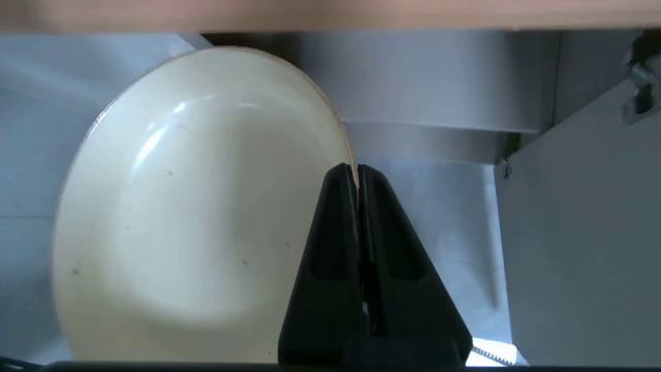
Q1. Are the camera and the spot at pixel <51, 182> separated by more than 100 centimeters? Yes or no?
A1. No.

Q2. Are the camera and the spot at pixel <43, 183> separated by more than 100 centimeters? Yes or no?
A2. No.

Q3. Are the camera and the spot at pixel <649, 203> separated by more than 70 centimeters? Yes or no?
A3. No.

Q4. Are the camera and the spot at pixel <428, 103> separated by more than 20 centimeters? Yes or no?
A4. Yes.

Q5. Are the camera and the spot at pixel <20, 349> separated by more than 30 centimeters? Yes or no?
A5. Yes.

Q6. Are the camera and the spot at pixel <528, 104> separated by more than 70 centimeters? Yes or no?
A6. No.

